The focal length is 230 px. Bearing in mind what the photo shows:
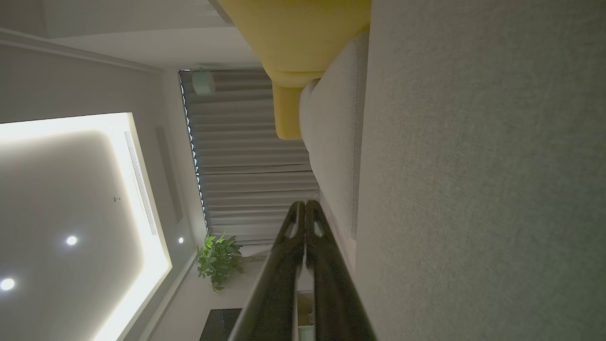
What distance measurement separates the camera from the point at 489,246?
0.132m

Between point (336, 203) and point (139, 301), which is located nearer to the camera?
point (336, 203)

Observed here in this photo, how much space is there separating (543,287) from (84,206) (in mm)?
2785

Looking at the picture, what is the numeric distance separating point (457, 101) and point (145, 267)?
3505 mm

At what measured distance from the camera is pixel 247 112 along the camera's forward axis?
3530 mm

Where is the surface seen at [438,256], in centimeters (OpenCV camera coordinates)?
(10.3, 5.1, 17.6)

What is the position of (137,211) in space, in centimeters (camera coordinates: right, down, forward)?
(-192.2, 25.2, 266.6)

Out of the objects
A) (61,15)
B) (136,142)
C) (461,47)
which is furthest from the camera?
(136,142)

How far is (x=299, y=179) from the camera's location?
3908 mm

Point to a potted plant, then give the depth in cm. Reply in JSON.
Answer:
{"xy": [218, 258], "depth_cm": 335.0}

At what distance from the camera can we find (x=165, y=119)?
341.5 cm

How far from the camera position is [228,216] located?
4104 millimetres

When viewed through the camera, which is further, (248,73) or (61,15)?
(248,73)

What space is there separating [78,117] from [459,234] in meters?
2.792

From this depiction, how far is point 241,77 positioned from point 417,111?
366.4cm

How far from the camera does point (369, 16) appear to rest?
0.508 m

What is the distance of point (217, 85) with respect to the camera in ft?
11.118

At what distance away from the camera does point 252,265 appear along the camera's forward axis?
3.788 meters
